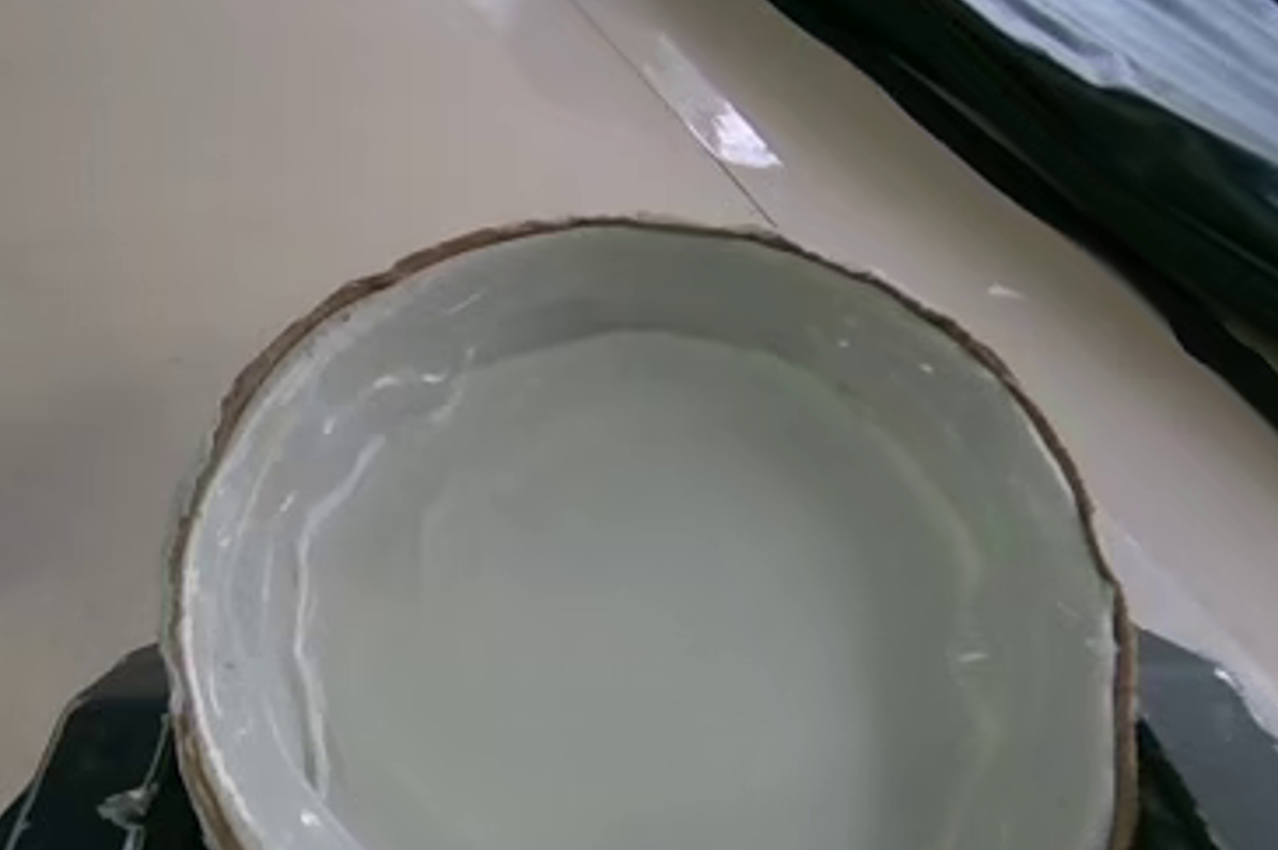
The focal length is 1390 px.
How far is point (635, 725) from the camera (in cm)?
7.2
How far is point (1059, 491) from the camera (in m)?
0.071
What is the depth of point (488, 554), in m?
0.076
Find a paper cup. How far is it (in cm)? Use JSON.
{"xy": [649, 645], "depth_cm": 7.4}
